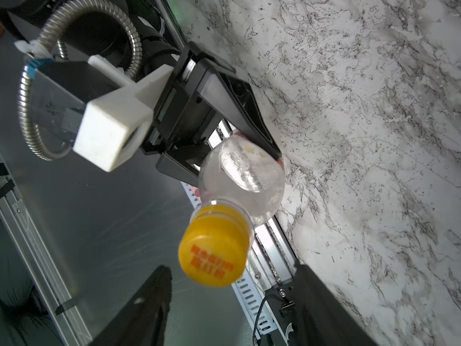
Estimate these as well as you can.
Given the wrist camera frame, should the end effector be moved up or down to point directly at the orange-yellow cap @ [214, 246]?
up

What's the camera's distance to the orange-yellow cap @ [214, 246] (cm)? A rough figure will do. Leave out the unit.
9

